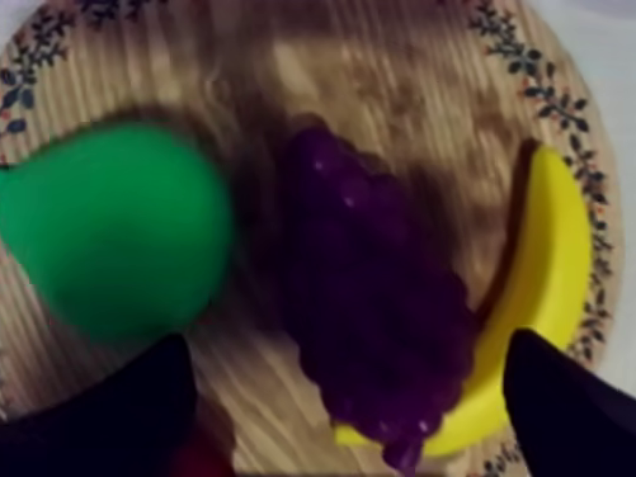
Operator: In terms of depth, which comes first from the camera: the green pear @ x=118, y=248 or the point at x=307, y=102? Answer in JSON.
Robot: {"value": "green pear @ x=118, y=248"}
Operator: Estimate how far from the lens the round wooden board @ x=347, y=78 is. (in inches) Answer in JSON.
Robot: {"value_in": 7.0}
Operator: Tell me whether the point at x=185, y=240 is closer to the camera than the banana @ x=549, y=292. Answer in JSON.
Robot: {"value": true}
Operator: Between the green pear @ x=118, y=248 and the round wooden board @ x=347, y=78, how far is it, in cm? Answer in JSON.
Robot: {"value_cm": 10.2}
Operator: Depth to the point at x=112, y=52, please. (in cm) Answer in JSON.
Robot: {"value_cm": 15.5}
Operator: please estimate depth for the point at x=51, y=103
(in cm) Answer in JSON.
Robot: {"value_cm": 15.2}
